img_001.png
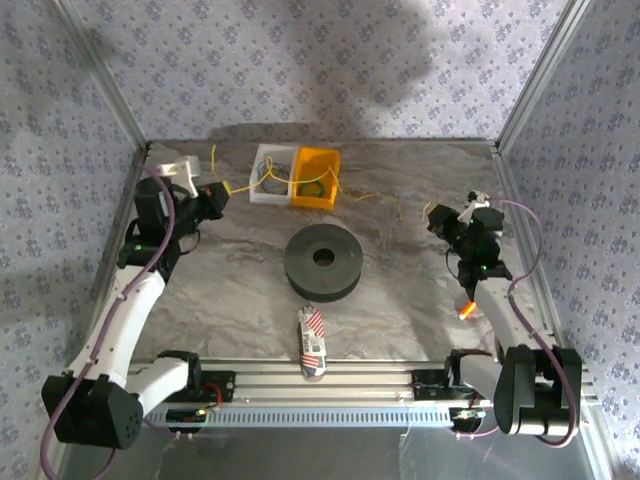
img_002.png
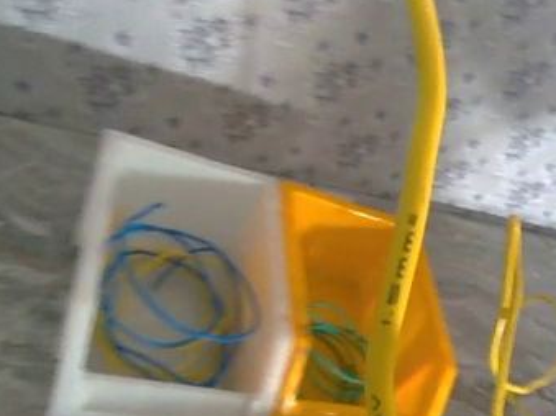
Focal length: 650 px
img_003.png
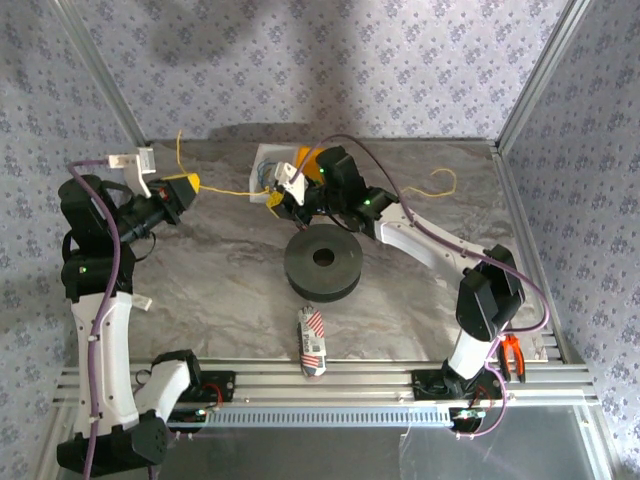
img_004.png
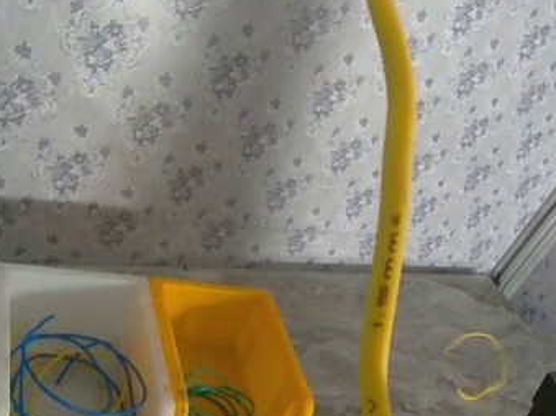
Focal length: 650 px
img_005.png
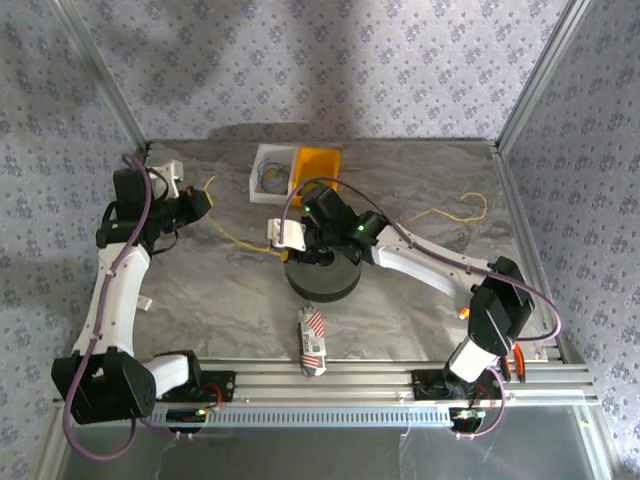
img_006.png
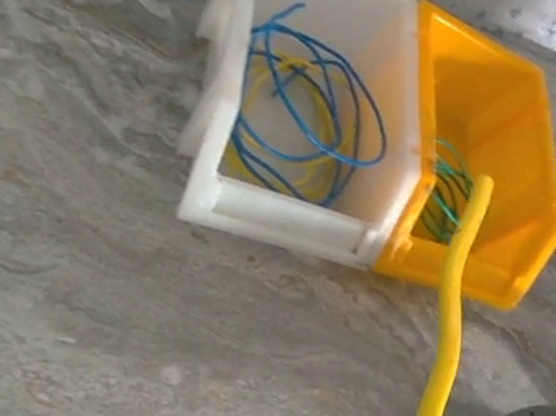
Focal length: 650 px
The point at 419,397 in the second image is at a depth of 43.1 cm.
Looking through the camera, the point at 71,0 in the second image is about 48.7 cm away.
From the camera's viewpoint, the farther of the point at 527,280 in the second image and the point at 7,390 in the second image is the point at 527,280 in the second image.
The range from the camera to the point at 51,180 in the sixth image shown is 35.5 cm.
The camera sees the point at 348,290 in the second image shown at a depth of 53.3 cm.
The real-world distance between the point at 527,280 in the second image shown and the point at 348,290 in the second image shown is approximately 25.3 cm.
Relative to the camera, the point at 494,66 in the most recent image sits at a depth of 46.8 cm.
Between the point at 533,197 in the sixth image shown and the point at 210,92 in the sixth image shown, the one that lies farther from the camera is the point at 533,197 in the sixth image shown.
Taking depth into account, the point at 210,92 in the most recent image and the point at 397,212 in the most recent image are 12.3 cm apart.
